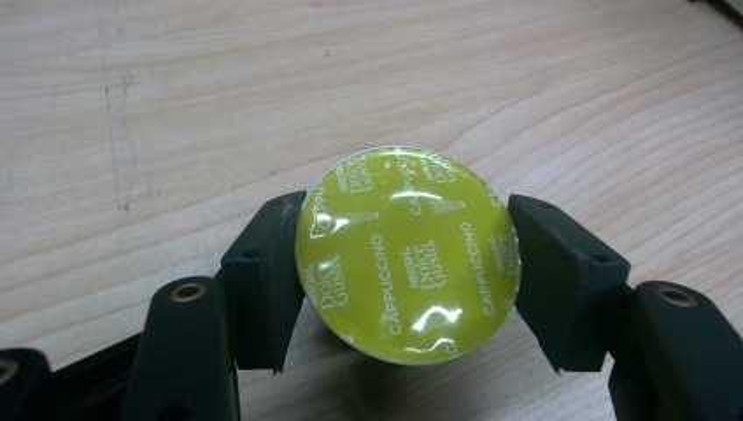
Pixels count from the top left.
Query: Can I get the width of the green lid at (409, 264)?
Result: Around 4.8 cm, I'd say.
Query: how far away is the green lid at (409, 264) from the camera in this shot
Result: I'd estimate 7.9 cm.
